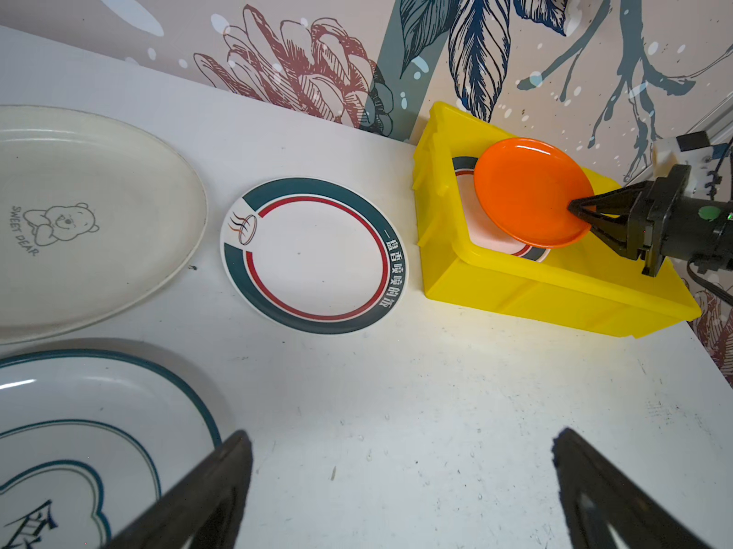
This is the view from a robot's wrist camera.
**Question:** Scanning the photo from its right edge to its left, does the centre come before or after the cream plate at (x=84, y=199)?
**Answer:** Before.

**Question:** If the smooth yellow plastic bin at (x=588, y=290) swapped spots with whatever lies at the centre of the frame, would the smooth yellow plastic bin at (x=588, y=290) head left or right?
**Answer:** Left.

